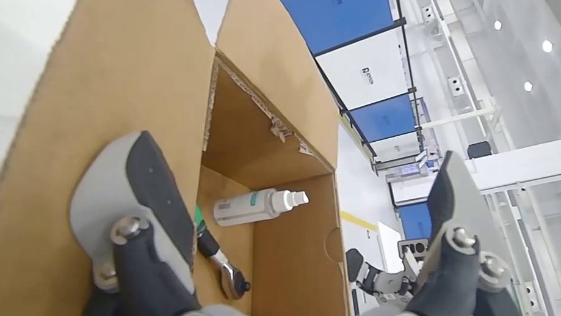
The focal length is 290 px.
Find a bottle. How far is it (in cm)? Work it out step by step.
Location: (251, 208)
Opposite edges: (257, 191), (263, 220)
Span in the image = sqrt((263 - 257)^2 + (220 - 191)^2) = 30 px
True span ≈ 4.0 cm
Distance from the camera = focal length * true span / span in the image = 290 * 4.0 / 30 = 38.7 cm
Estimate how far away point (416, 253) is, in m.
0.537
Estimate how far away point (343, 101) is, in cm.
424.1
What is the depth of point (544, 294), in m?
6.576
